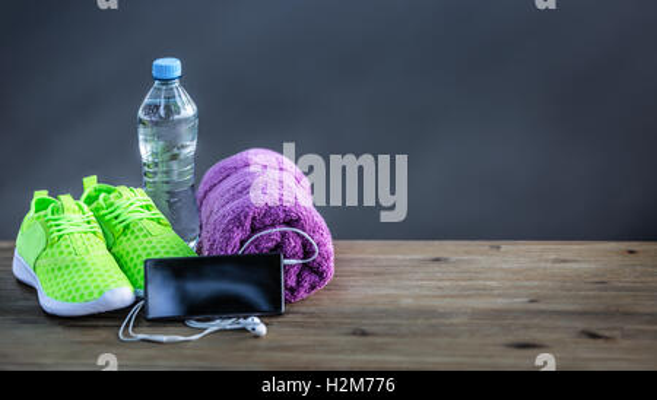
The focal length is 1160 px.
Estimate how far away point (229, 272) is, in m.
1.183
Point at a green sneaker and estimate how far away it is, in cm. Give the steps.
Location: (67, 259)
Edge pixels: (31, 205), (104, 311)
Span in the image = √((104 − 31)² + (311 − 205)²) = 129 px
Physical span ≈ 13.5 cm
Depth = focal length × physical span ÷ span in the image = 1160 × 13.5 ÷ 129 = 121.4 cm
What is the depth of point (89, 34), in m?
1.680
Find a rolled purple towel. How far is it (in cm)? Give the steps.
Location: (262, 209)
Edge pixels: (212, 167), (330, 279)
Span in the image = √((330 − 212)² + (279 − 167)²) = 163 px
Physical span ≈ 17.4 cm
Depth = focal length × physical span ÷ span in the image = 1160 × 17.4 ÷ 163 = 123.8 cm
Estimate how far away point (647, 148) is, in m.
1.749
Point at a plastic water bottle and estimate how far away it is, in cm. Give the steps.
Location: (170, 148)
Edge pixels: (161, 59), (186, 241)
Span in the image = √((186 − 161)² + (241 − 59)²) = 184 px
Physical span ≈ 22.5 cm
Depth = focal length × physical span ÷ span in the image = 1160 × 22.5 ÷ 184 = 141.8 cm
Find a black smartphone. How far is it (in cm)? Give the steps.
Location: (213, 286)
Edge pixels: (145, 289), (282, 283)
Span in the image = √((282 − 145)² + (289 − 283)²) = 137 px
Physical span ≈ 14.0 cm
Depth = focal length × physical span ÷ span in the image = 1160 × 14.0 ÷ 137 = 118.5 cm
